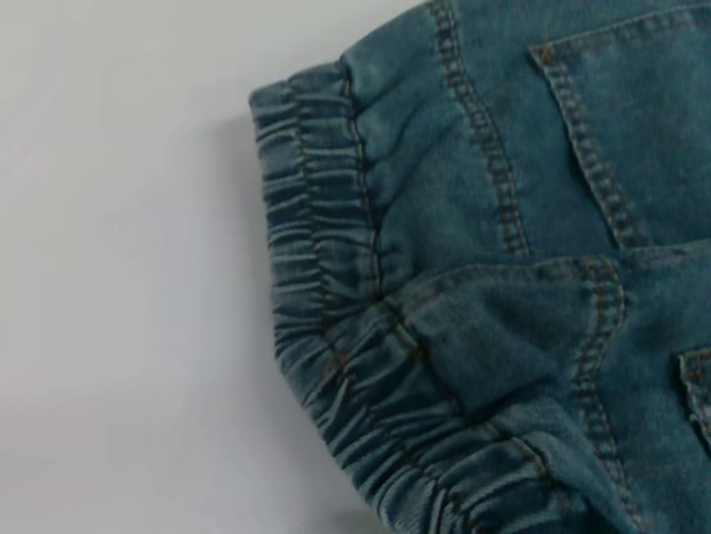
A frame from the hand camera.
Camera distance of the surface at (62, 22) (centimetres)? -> 43.4 cm
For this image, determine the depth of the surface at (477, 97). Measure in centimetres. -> 38.5 cm
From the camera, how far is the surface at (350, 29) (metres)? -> 0.426 m
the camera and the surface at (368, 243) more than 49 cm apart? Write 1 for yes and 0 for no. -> 0
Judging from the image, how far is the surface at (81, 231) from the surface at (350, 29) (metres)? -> 0.203 m
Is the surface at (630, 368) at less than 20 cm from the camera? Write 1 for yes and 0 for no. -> 0
